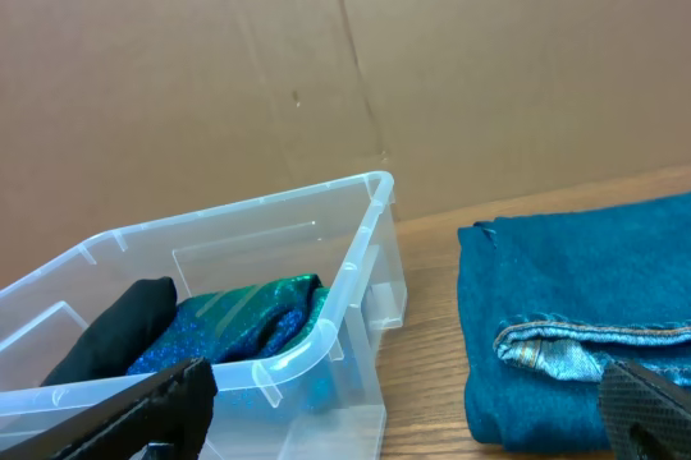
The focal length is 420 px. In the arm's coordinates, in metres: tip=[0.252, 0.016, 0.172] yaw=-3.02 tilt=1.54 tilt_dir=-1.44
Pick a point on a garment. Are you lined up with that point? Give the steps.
Garment: at (135, 320)
Going straight down, the gripper lands: below the image
Error right in the image ~ -0.291 m
Error up in the image ~ 0.237 m
Image right, in the arm's axes = (cos(yaw), sin(yaw)) = (cos(-3.02), sin(-3.02)) = (-0.993, -0.121)
Image up, in the arm's axes = (-sin(yaw), cos(yaw)) = (0.121, -0.993)
Move = error right * image right + error up * image up = -0.291 * (-0.993, -0.121) + 0.237 * (0.121, -0.993) = (0.318, -0.200) m
Target = tip + move = (0.252, 0.016) + (0.318, -0.200) = (0.570, -0.184) m
Distance to move = sqrt(0.318**2 + (-0.200)**2) = 0.376 m
Lined up (within 0.02 m)? 0.376 >= 0.02, so no
